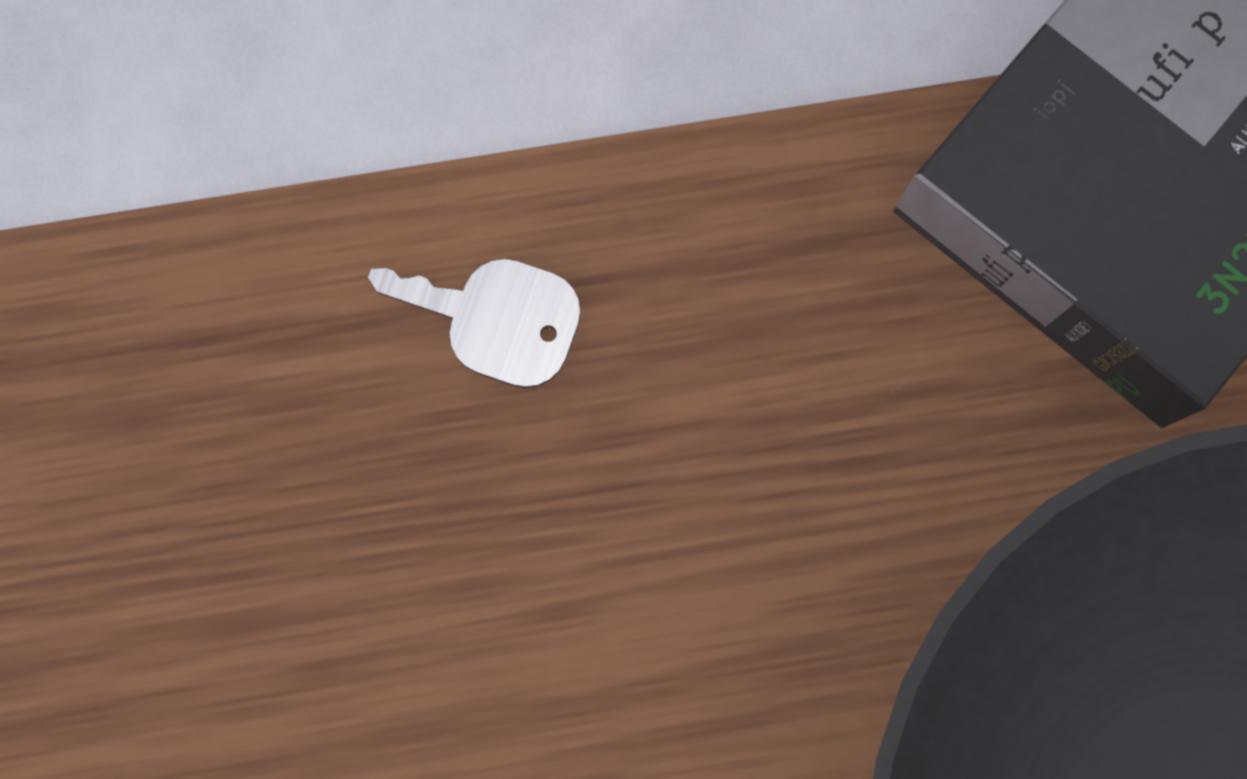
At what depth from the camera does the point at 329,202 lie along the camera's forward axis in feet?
1.228

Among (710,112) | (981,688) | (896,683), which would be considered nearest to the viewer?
(981,688)

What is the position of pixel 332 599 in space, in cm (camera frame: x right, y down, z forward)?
(-6.4, 4.6, 35.9)

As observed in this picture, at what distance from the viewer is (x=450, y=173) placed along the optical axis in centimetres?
37.5

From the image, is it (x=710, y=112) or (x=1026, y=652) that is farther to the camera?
(x=710, y=112)

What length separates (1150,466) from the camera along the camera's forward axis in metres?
0.304

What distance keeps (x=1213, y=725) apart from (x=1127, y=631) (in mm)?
28

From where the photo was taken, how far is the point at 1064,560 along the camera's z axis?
1.075ft

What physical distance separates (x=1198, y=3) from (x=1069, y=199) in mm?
53

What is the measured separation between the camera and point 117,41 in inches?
15.05

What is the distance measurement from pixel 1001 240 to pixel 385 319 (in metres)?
0.136

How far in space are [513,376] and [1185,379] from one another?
0.142 metres

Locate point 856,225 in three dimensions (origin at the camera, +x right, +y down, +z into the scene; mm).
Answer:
(53, -37, 374)

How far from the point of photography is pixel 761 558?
0.361 meters

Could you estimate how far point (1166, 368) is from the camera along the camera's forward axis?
1.109ft

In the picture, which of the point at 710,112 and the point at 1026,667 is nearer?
the point at 1026,667

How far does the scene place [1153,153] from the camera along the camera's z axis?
0.346 m
